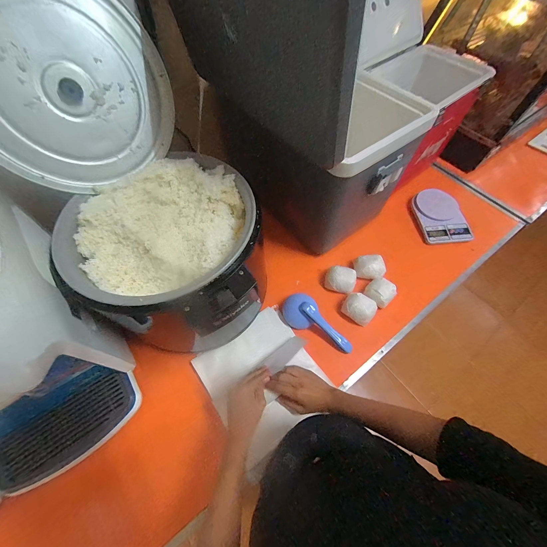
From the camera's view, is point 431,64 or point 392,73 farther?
point 392,73

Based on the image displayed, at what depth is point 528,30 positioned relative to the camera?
0.767 meters

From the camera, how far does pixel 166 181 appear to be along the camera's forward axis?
490 millimetres

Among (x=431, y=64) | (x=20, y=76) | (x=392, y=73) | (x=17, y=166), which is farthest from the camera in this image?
(x=392, y=73)

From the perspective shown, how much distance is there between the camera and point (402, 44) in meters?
0.837

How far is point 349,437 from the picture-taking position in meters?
0.453

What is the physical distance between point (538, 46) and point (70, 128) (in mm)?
1247

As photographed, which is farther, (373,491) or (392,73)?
(392,73)

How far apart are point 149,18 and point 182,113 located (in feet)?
0.953

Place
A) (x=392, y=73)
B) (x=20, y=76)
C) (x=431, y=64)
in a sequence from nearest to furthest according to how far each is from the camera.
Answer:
1. (x=20, y=76)
2. (x=431, y=64)
3. (x=392, y=73)

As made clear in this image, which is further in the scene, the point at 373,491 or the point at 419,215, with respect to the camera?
the point at 419,215

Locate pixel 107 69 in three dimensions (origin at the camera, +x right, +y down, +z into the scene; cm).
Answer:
(-29.2, -35.9, 44.0)

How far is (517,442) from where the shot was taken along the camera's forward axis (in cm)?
134.0

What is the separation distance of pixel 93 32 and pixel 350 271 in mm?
724

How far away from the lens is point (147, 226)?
0.468 metres

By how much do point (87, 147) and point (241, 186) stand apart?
0.290m

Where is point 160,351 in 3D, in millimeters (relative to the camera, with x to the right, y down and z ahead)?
(-281, 194, 619)

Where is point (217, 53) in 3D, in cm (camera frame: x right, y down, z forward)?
(-14.8, -57.9, 65.7)

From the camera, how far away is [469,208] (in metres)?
0.968

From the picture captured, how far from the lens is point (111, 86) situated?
1.478 ft

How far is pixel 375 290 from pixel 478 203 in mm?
631

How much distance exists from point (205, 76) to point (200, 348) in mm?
742

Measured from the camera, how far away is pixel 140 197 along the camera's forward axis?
482mm
